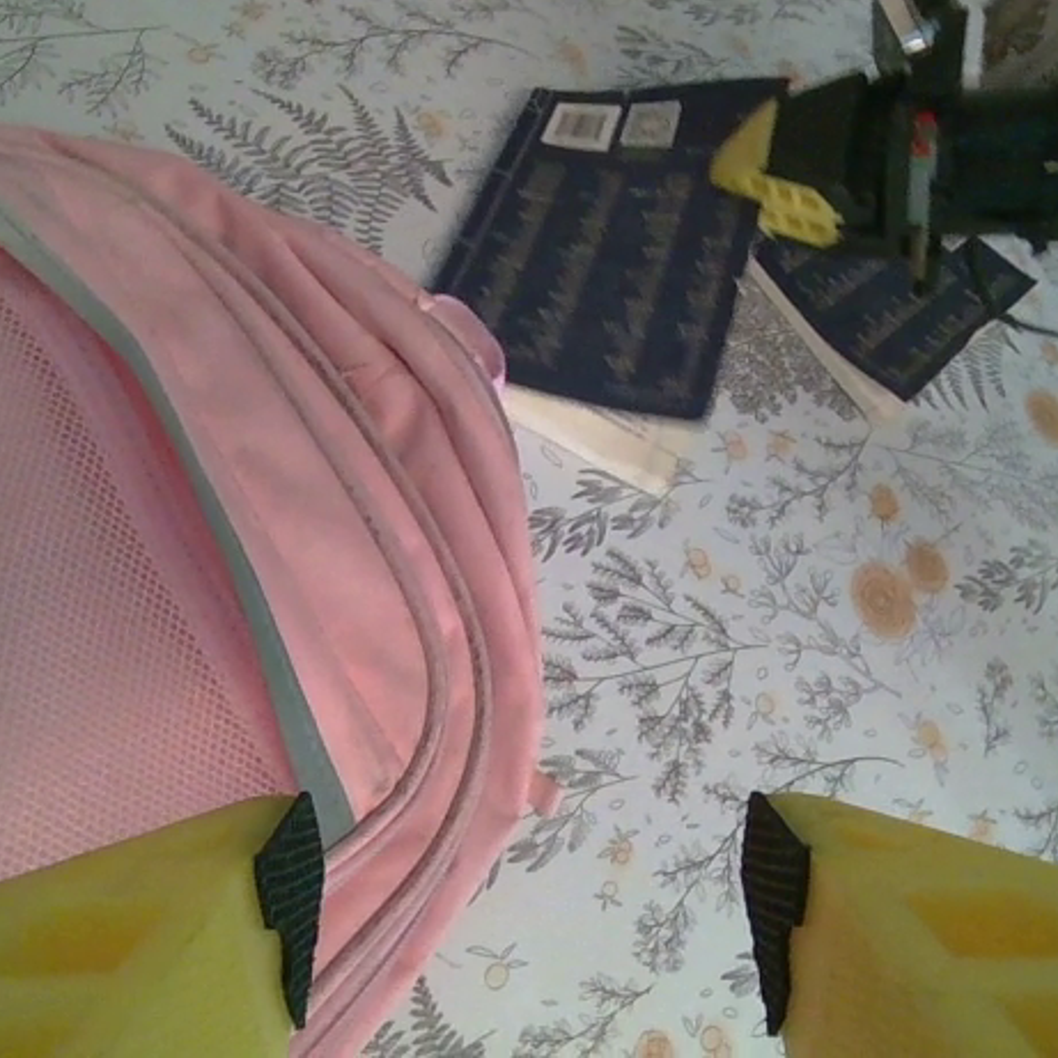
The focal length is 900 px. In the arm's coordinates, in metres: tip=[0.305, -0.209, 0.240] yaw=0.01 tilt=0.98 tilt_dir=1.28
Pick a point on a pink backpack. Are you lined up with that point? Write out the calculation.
Pink backpack: pixel (150, 508)
Where the gripper would land if lowered straight down: (243, 911)
Error right in the image ≈ -0.046 m
Error up in the image ≈ 0.085 m
Image right, in the arm's axes = (cos(yaw), sin(yaw)) = (cos(0.01), sin(0.01)) = (1.000, 0.010)
Image up, in the arm's axes = (-sin(yaw), cos(yaw)) = (-0.010, 1.000)
Move = error right · image right + error up · image up = -0.046 · (1.000, 0.010) + 0.085 · (-0.010, 1.000) = (-0.047, 0.085) m
Goal = tip + move = (0.305, -0.209) + (-0.047, 0.085) = (0.258, -0.124) m
Length of the move = √((-0.047)² + 0.085²) = 0.097 m
Lined up (within 0.02 m)? 0.097 ≥ 0.02, so no
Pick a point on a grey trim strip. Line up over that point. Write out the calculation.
Grey trim strip: pixel (308, 753)
Where the gripper would land if lowered straight down: (243, 911)
Error right in the image ≈ -0.003 m
Error up in the image ≈ 0.031 m
Image right, in the arm's axes = (cos(yaw), sin(yaw)) = (cos(0.01), sin(0.01)) = (1.000, 0.010)
Image up, in the arm's axes = (-sin(yaw), cos(yaw)) = (-0.010, 1.000)
Move = error right · image right + error up · image up = -0.003 · (1.000, 0.010) + 0.031 · (-0.010, 1.000) = (-0.003, 0.031) m
Goal = tip + move = (0.305, -0.209) + (-0.003, 0.031) = (0.302, -0.178) m
Length of the move = √((-0.003)² + 0.031²) = 0.031 m
Lined up to begin with (within 0.02 m)? 0.031 ≥ 0.02, so no
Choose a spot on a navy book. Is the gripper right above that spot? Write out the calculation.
Navy book: pixel (597, 255)
Where the gripper would land if lowered straight down: (243, 911)
Error right in the image ≈ 0.113 m
Error up in the image ≈ 0.264 m
Image right, in the arm's axes = (cos(yaw), sin(yaw)) = (cos(0.01), sin(0.01)) = (1.000, 0.010)
Image up, in the arm's axes = (-sin(yaw), cos(yaw)) = (-0.010, 1.000)
Move = error right · image right + error up · image up = 0.113 · (1.000, 0.010) + 0.264 · (-0.010, 1.000) = (0.110, 0.265) m
Goal = tip + move = (0.305, -0.209) + (0.110, 0.265) = (0.415, 0.056) m
Length of the move = √(0.110² + 0.265²) = 0.287 m
Lined up (within 0.02 m)? 0.287 ≥ 0.02, so no
